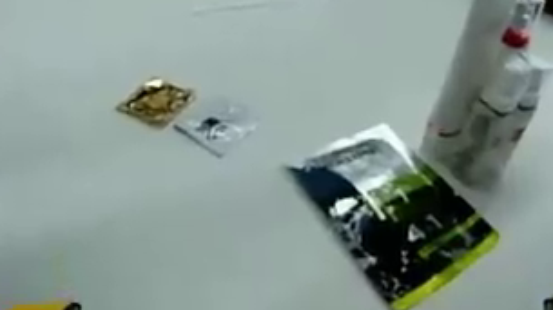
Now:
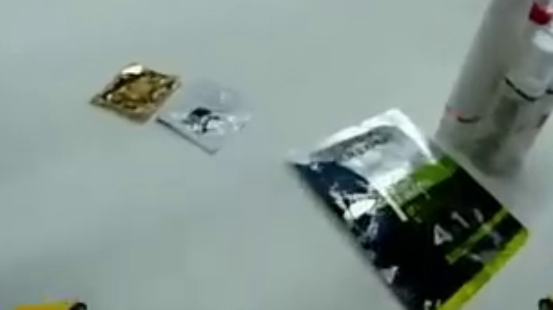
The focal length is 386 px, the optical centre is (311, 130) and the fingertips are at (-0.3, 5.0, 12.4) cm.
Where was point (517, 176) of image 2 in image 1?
[495, 187]
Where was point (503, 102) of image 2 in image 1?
[477, 118]
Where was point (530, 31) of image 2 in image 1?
[504, 54]
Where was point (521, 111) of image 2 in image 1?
[492, 126]
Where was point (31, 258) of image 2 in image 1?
[53, 239]
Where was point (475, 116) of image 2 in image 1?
[454, 131]
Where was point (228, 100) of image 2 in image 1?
[237, 112]
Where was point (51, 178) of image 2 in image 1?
[76, 172]
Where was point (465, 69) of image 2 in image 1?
[444, 89]
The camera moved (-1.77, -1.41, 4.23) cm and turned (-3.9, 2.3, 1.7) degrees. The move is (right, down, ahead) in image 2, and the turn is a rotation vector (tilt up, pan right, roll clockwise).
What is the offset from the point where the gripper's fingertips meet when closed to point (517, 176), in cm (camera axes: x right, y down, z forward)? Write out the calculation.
Match in image 1: (495, 187)
Lens distortion: too large to triangulate
Estimated depth: about 30.2 cm
Right of the camera: about 18.1 cm
Down from the camera: about 4.1 cm
From the fingertips = (right, down, depth) - fingertips = (18.1, 4.1, 30.2) - (-0.3, 5.0, 12.4) = (18.4, -0.9, 17.8) cm
Would the fingertips close on that exact spot? no
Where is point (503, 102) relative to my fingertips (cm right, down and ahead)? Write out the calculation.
Match in image 1: (477, 118)
Lens distortion: too large to triangulate
Estimated depth: about 26.3 cm
Right of the camera: about 14.4 cm
Down from the camera: about -2.1 cm
From the fingertips = (right, down, depth) - fingertips = (14.4, -2.1, 26.3) - (-0.3, 5.0, 12.4) = (14.7, -7.1, 13.9) cm
Would the fingertips close on that exact spot? no
